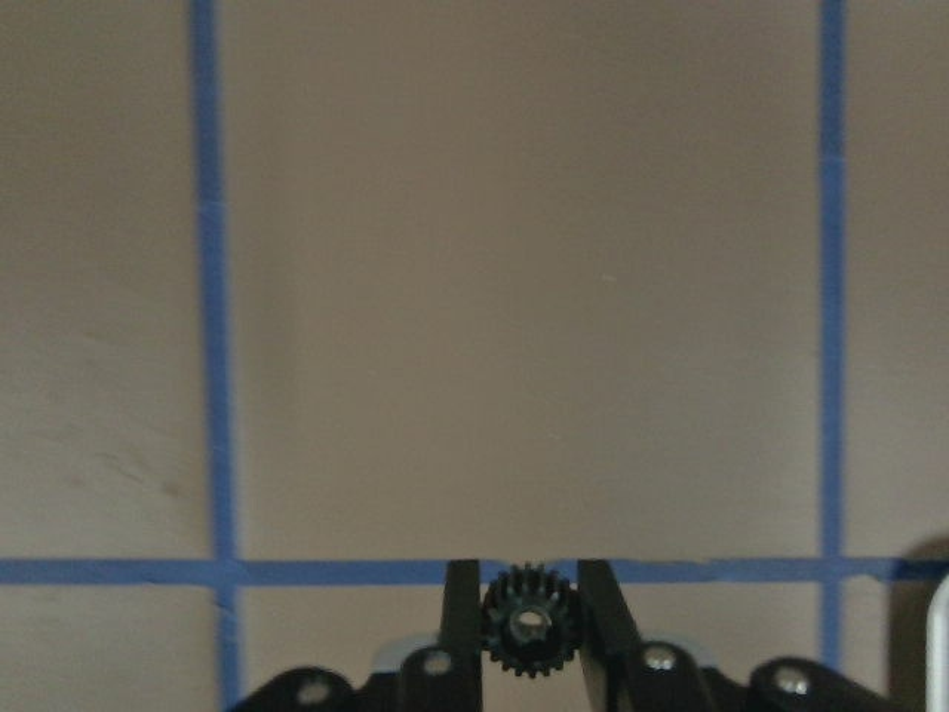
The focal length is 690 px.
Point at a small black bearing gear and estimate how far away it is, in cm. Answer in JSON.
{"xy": [531, 608], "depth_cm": 14.5}
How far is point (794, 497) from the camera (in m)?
0.280
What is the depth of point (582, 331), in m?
0.265
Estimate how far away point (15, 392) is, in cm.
25.0
